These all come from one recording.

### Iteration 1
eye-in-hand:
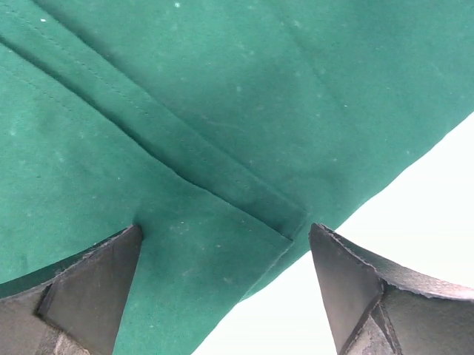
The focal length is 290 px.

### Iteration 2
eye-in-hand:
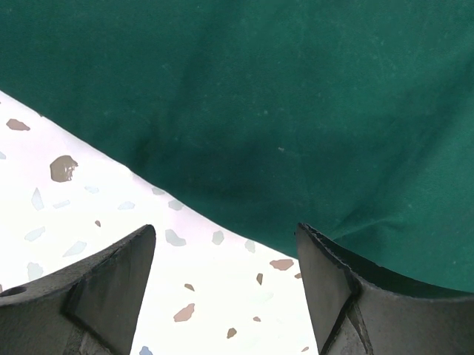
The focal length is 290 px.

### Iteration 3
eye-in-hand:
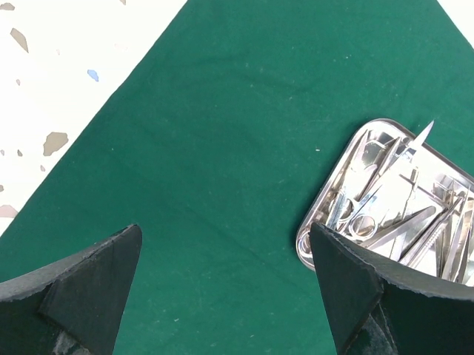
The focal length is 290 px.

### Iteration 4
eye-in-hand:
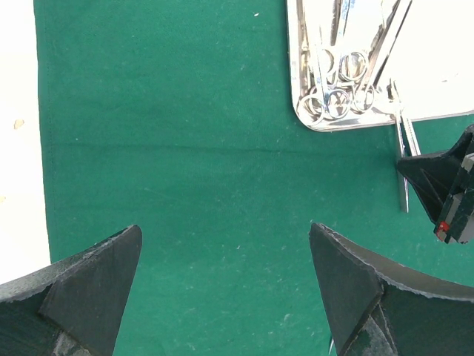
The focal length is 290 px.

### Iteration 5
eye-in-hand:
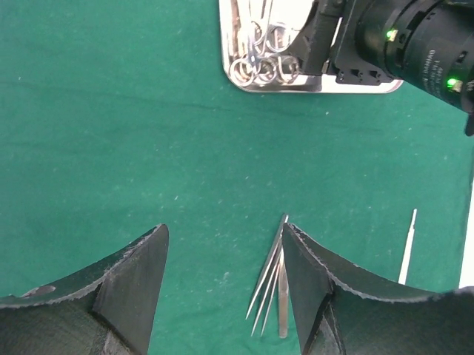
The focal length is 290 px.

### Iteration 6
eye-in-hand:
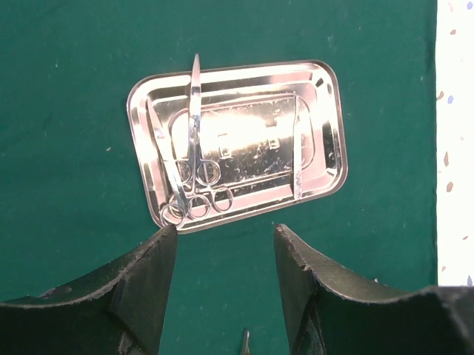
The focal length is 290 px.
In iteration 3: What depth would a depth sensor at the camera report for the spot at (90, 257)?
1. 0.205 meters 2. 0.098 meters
2

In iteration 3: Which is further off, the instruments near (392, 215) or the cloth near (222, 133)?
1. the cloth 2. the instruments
2

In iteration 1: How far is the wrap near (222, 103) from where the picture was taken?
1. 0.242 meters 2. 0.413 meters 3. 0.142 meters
3

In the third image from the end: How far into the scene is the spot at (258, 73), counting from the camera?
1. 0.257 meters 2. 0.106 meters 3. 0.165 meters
1

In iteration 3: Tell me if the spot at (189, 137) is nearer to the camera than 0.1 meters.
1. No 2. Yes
1

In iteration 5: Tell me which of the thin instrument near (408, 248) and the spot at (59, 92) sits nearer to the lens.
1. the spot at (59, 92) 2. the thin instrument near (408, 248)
1

